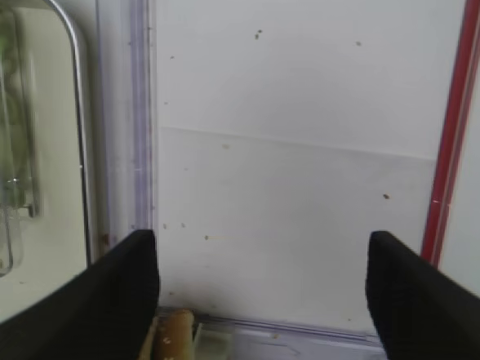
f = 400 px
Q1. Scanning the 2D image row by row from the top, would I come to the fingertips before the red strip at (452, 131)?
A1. no

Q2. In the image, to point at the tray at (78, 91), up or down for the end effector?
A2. up

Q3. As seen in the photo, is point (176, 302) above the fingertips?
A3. no

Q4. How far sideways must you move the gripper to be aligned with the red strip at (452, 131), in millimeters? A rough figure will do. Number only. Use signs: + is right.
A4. +98

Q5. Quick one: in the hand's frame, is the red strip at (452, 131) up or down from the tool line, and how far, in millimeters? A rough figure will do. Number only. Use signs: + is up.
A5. +9

